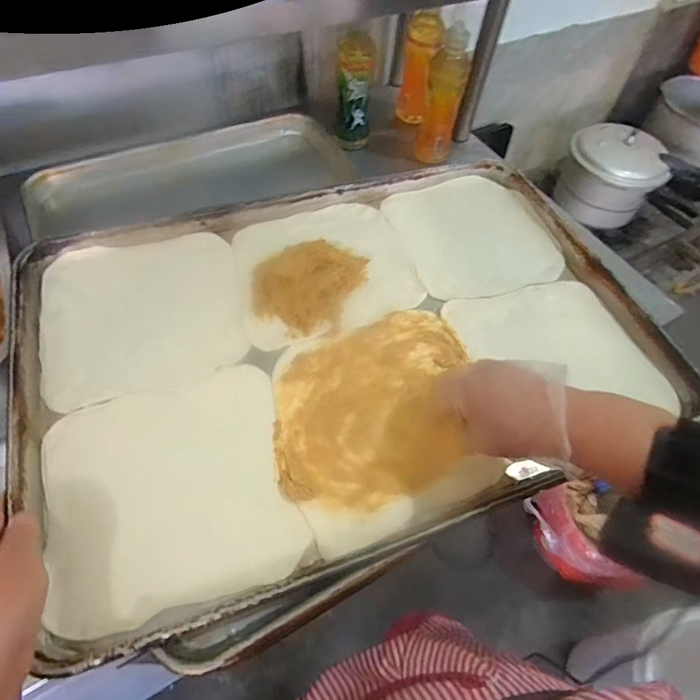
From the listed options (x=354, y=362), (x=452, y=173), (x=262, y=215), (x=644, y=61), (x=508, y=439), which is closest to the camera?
(x=508, y=439)

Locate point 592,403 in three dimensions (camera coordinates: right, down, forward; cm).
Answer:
(16.3, 3.6, 31.2)

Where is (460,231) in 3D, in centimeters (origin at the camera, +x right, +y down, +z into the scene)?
(13.6, -14.5, 56.9)

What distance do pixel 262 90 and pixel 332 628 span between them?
4.213 ft

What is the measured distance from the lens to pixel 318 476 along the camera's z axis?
0.387m

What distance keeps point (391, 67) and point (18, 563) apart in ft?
3.735

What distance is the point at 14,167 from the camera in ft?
2.746

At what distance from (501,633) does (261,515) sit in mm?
1126

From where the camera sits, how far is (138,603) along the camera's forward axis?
332 mm

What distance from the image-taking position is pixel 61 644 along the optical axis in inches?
12.45

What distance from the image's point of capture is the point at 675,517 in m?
0.270

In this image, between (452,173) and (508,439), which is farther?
(452,173)

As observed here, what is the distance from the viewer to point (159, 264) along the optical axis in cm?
50.8

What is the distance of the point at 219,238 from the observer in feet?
1.736

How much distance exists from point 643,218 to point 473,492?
1.545 m

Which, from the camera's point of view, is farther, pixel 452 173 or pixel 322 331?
pixel 452 173

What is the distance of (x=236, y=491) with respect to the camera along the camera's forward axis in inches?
15.06

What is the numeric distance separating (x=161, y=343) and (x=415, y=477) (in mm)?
276

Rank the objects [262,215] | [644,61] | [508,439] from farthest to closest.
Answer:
[644,61] → [262,215] → [508,439]

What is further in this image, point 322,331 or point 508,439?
point 322,331

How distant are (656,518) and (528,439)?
0.268 ft

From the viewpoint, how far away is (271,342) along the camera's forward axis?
1.502ft

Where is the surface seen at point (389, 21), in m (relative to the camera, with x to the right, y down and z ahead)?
(0.085, -0.708, 0.999)
